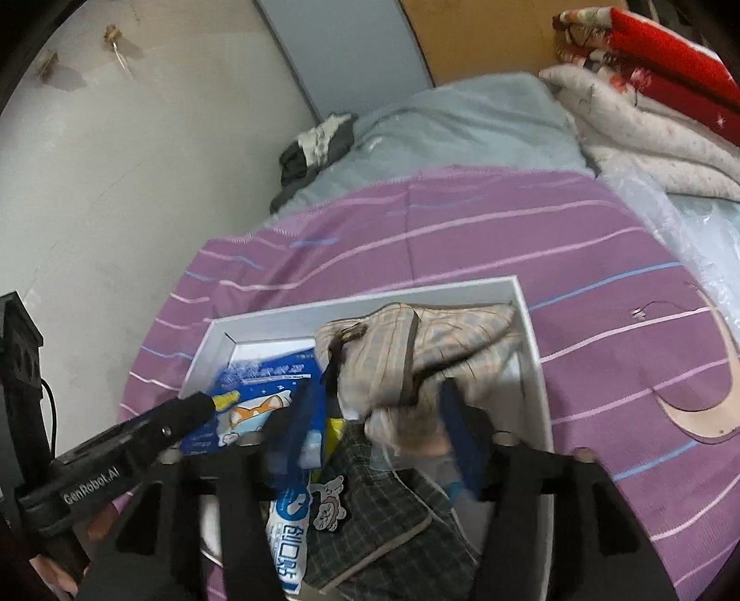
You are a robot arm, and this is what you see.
In terms of distance to the camera, between the plaid pouch seen at (416, 352) and the dark checked pouch seen at (392, 523) the larger belongs to the plaid pouch.
As the crow flies, the plaid pouch seen at (416, 352) to the dark checked pouch seen at (392, 523) is 3.1 inches.
Depth-wise, pixel (520, 240) exceeds pixel (544, 355) by 1.6 inches.
The depth at pixel (224, 521) is 1.7 inches.
The z-distance from the camera to pixel (315, 270) is 10.3 inches.
distance from pixel (520, 240) to pixel (315, 270) is roughly 7.1 inches
Measured point to point, pixel (318, 472) and pixel (274, 86) are 38.2 inches apart.
Seen from the camera, pixel (318, 472) lies at a depth of 5.0 inches.
